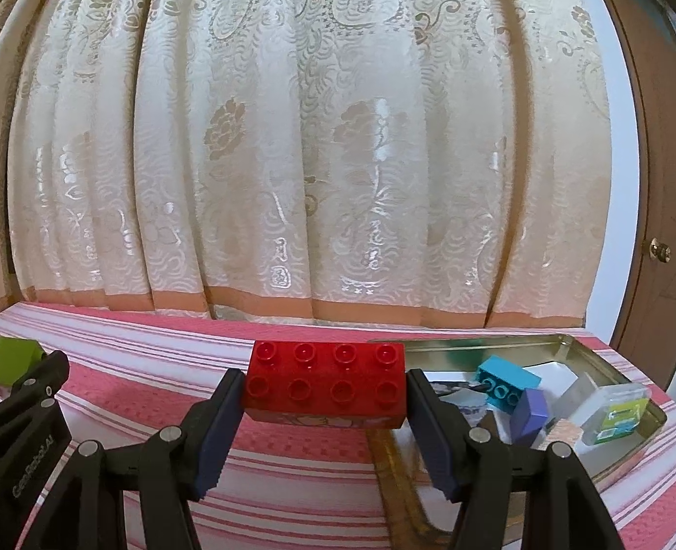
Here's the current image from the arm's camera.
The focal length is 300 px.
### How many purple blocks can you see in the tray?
One

### Let me know the depth of the cream patterned curtain @ 319,154. No need to be exact.
Roughly 36 cm

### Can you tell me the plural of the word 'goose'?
The plural of 'goose' is 'geese'.

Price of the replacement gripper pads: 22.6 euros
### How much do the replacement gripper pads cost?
The replacement gripper pads cost 22.6 euros.

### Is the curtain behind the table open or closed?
Closed

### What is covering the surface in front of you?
A pink and white striped cloth

### What distance separates the surface at 198,381 from the open metal tin @ 578,348? No need to be exact.
Roughly 45 cm

### Which object, the red eight-stud brick @ 324,380 or the purple block @ 533,412, has more distance to the camera?
The purple block

